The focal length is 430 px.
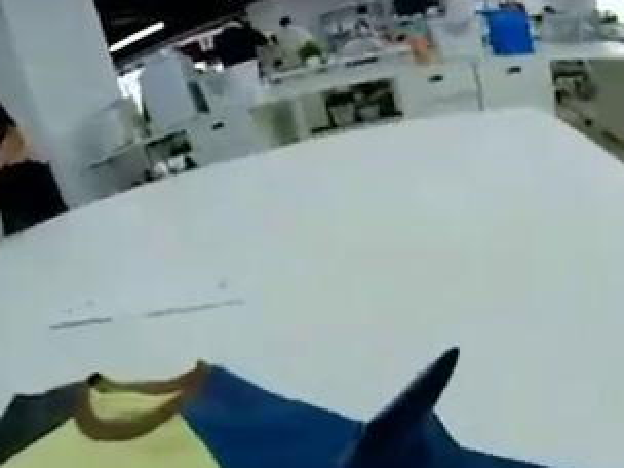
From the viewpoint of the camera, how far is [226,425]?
245mm

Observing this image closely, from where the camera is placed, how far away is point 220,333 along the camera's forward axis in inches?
13.61

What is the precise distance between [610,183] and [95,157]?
2978 mm

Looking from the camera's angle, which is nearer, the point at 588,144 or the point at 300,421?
the point at 300,421

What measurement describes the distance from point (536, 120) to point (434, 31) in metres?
1.573

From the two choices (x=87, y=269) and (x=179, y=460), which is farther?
(x=87, y=269)

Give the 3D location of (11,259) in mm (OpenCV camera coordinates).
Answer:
(-739, 37, 889)

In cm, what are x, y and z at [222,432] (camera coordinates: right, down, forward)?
(-5.5, 11.9, 24.1)

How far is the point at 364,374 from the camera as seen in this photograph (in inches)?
10.13

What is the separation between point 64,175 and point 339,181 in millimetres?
2539

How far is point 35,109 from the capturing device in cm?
238.0

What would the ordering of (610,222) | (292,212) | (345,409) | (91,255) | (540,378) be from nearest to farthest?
1. (540,378)
2. (345,409)
3. (610,222)
4. (292,212)
5. (91,255)

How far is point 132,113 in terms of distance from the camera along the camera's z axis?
2543mm

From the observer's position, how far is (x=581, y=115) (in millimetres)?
3153

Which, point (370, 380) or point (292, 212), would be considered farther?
point (292, 212)

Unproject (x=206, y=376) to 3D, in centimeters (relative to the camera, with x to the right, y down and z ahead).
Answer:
(-7.5, 10.0, 29.0)

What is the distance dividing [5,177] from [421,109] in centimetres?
189.1

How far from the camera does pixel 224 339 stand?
0.335m

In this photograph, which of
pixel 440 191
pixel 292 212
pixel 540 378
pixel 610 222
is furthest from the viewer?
pixel 292 212

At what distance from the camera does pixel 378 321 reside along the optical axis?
0.299m

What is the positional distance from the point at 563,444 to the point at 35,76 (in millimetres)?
3207

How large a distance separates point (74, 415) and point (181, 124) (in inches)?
89.51

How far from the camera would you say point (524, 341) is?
23.9cm
